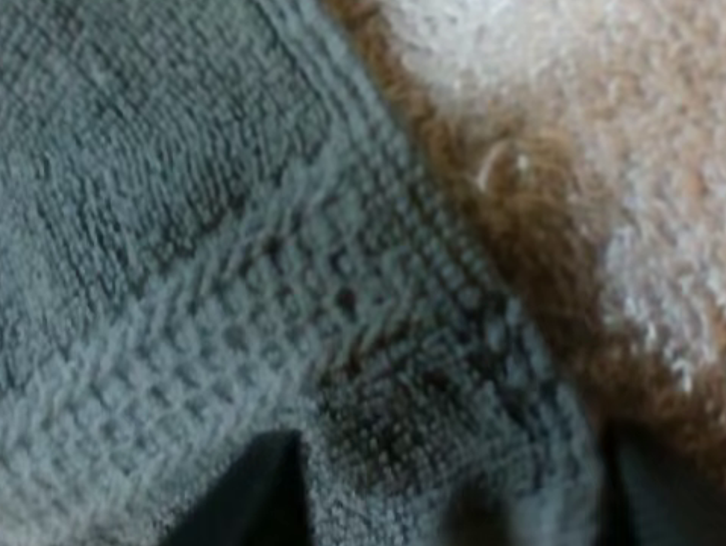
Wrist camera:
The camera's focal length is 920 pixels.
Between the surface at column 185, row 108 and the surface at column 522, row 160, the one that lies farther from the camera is the surface at column 185, row 108.
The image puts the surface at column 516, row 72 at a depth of 11 cm.
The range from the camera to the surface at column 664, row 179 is 11 cm.
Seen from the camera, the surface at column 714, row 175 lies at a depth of 11 cm.
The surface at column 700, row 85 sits 10 cm from the camera.
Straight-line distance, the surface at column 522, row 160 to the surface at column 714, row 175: 2 cm.
